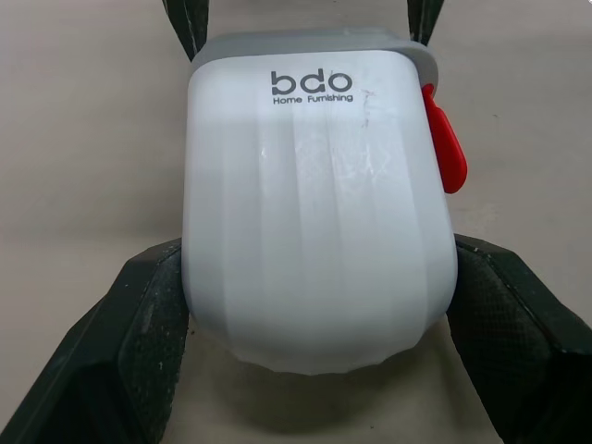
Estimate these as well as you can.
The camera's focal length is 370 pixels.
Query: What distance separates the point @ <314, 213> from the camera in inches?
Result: around 2.9 inches
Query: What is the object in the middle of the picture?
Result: A ribbed plastic container
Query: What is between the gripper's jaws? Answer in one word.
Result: Container
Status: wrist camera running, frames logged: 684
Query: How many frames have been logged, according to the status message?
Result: The status message says 684 frames have been logged.
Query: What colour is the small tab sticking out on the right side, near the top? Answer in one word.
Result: Red
